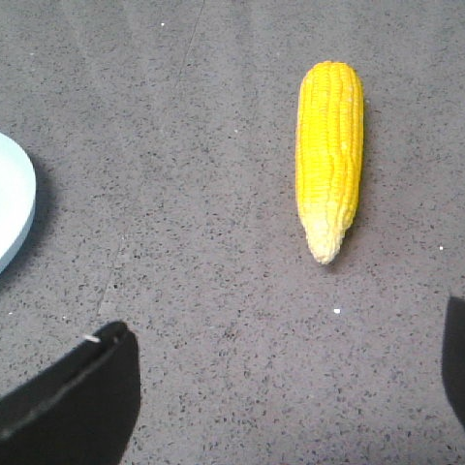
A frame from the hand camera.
Prompt: to point at the corn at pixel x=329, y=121 how must the gripper move in left right and up down
[millimetres] No need to be exact. Tell me briefly.
Response: 27 millimetres to the right and 18 millimetres up, roughly.

Prompt: Sideways distance, fingertips to the plate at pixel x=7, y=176? [millimetres] No need to be exact. Tell me briefly.
Response: About 213 millimetres to the left.

Prompt: What advance is still needed to bring the fingertips level with the plate? [millimetres] No need to be exact. Tell me briefly.
Response: Still 251 millimetres.

